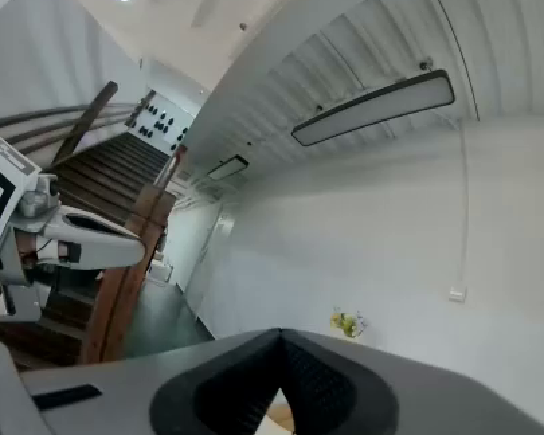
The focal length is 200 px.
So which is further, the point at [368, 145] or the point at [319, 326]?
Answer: the point at [368, 145]
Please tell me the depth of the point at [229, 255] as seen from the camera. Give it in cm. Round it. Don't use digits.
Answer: three hundred sixteen centimetres
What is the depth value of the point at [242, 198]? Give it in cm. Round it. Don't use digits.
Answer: three hundred eighty-five centimetres
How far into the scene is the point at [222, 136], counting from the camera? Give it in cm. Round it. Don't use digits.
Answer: two hundred seventy-six centimetres
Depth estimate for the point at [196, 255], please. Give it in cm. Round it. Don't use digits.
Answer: four hundred fifty centimetres
